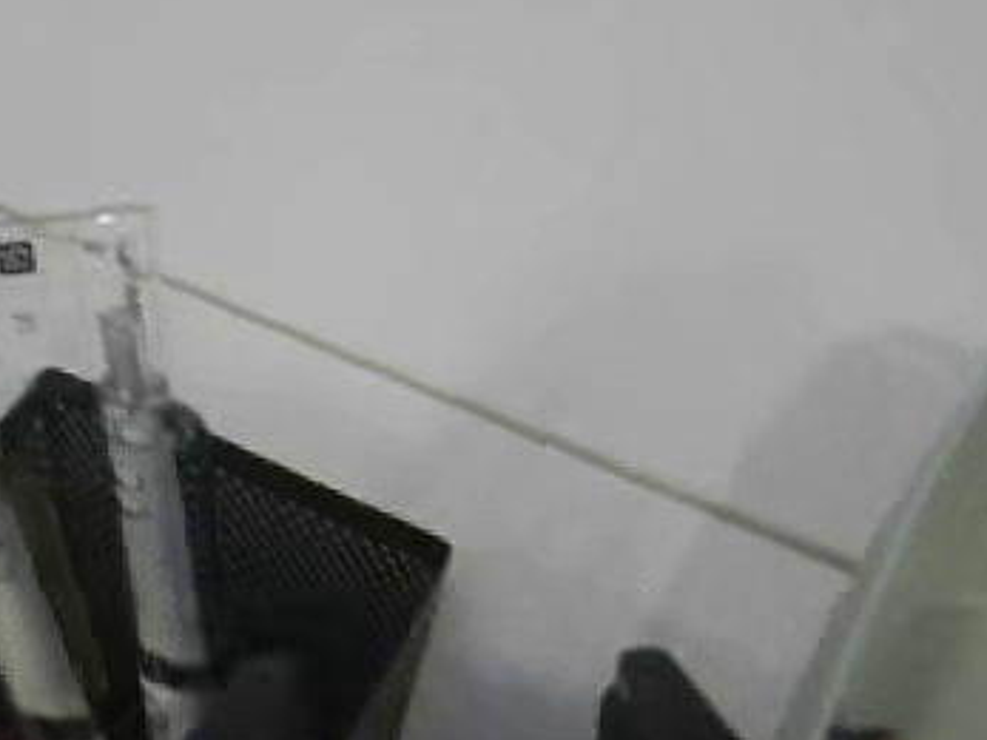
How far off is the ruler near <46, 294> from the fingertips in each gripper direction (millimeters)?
left 57, up 2, forward 96

